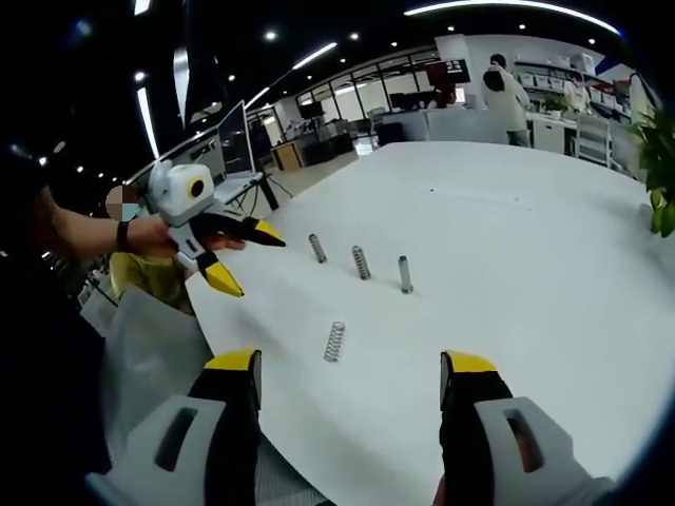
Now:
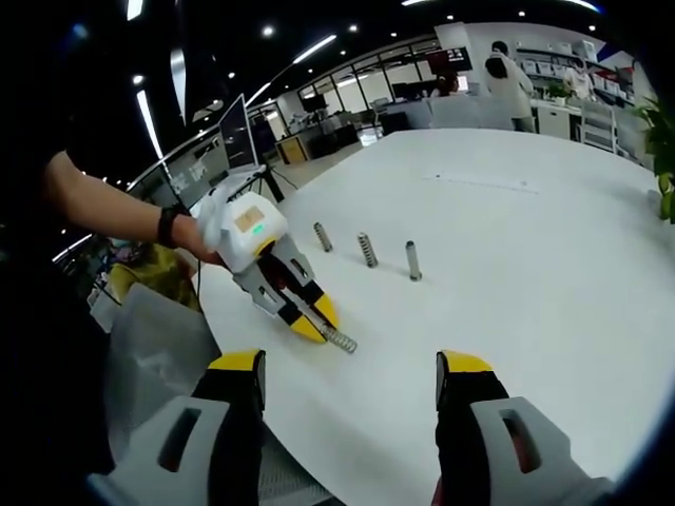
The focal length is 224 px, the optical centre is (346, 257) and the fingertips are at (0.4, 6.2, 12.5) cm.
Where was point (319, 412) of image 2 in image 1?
[312, 416]
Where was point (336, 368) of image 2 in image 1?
[330, 375]
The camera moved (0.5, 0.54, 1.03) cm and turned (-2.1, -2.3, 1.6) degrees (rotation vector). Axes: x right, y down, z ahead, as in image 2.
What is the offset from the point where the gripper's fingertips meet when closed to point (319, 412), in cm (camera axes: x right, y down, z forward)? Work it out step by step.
Same point in image 1: (312, 416)
Lens distortion: too large to triangulate
Estimated depth ≈ 19.4 cm
Right of the camera ≈ -3.0 cm
Down from the camera ≈ 16.4 cm
Offset = (right, down, depth) - fingertips = (-3.0, 16.4, 19.4) - (0.4, 6.2, 12.5) = (-3.4, 10.2, 6.9) cm
If I closed now, would that point be between the fingertips? no
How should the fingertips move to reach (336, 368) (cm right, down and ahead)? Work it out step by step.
Same point in image 1: (330, 375)
Lens distortion: small
With the camera's turn undone = (330, 375) rotated by (2.1, 2.3, -1.6) degrees = (342, 365)
Shift in x = 342 - 336 = 6 px, too small to triangulate
Estimated depth ≈ 23.1 cm
Right of the camera ≈ -1.1 cm
Down from the camera ≈ 12.5 cm
Offset = (right, down, depth) - fingertips = (-1.1, 12.5, 23.1) - (0.4, 6.2, 12.5) = (-1.5, 6.3, 10.6) cm
If I closed now, would that point be between the fingertips? no
